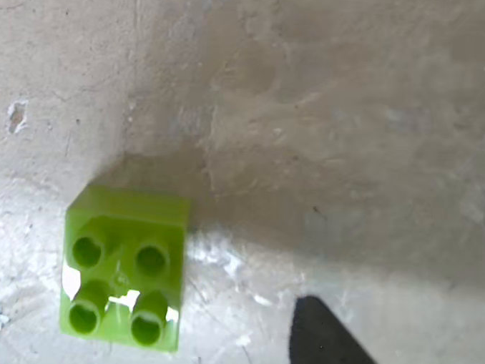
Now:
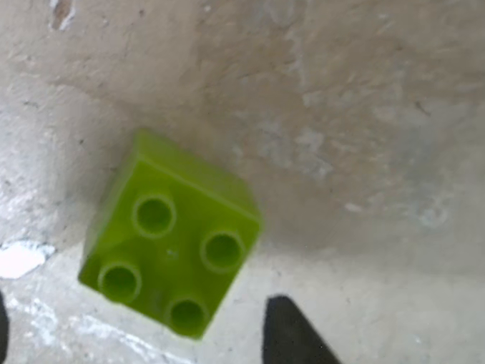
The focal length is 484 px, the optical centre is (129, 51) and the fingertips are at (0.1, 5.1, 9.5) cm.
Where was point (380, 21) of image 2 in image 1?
[276, 134]
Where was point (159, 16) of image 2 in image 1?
[92, 124]
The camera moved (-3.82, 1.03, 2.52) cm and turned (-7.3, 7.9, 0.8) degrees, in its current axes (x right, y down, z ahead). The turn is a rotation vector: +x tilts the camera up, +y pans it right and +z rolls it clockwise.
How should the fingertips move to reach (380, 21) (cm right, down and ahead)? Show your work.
In image 1: (276, 134)
Lens distortion: small
With the camera's turn undone = (276, 134) rotated by (7.3, -7.9, -0.8) degrees = (205, 68)
Disparity in x = 205 - 380 = -175 px
Pixels from centre = 205 - 129 = 76 px
Depth = (focal length * move right - pixels from centre * move ahead) / disparity = (484 * (-3.82) - 76 * 2.52) / (-175) = (-1848.88 - 191.52) / (-175) = -2040.4 / (-175) = 11.7 cm
Right of the camera = (x - centre x) * depth / focal length = (380 - 129) * 11.7 / 484 = 6.1 cm
Down from the camera = (y - centre y) * depth / focal length = (21 - 51) * 11.7 / 484 = -0.7 cm
From the fingertips = (right, down, depth) - fingertips = (6.1, -0.7, 11.7) - (0.1, 5.1, 9.5) = (6.0, -5.8, 2.2) cm
Between the fingers? no
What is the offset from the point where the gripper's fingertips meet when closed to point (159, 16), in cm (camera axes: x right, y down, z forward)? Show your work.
In image 1: (92, 124)
Lens distortion: small
With the camera's turn undone = (92, 124) rotated by (7.3, -7.9, -0.8) degrees = (25, 64)
Disparity in x = 25 - 159 = -134 px
Pixels from centre = 25 - 129 = -104 px
Depth = (focal length * move right - pixels from centre * move ahead) / disparity = (484 * (-3.82) - (-104) * 2.52) / (-134) = (-1848.88 - (-262.08)) / (-134) = -1586.8 / (-134) = 11.8 cm
Right of the camera = (x - centre x) * depth / focal length = (159 - 129) * 11.8 / 484 = 0.7 cm
Down from the camera = (y - centre y) * depth / focal length = (16 - 51) * 11.8 / 484 = -0.9 cm
From the fingertips = (right, down, depth) - fingertips = (0.7, -0.9, 11.8) - (0.1, 5.1, 9.5) = (0.6, -6.0, 2.3) cm
Between the fingers? no
